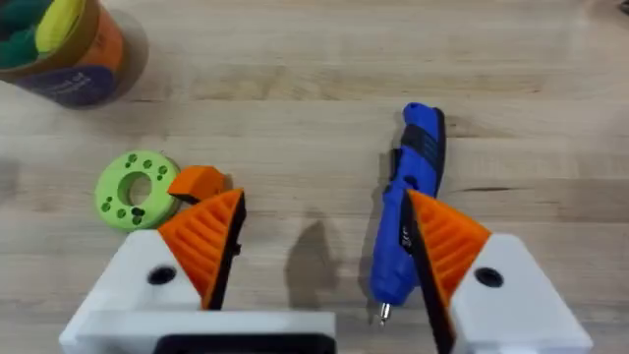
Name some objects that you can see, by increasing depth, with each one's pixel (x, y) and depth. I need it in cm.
orange plastic block: [194, 184]; 31.8 cm
yellow object: [61, 16]; 34.9 cm
blue electric screwdriver: [418, 163]; 35.4 cm
dark green object: [20, 49]; 35.5 cm
green plastic ring: [112, 204]; 37.5 cm

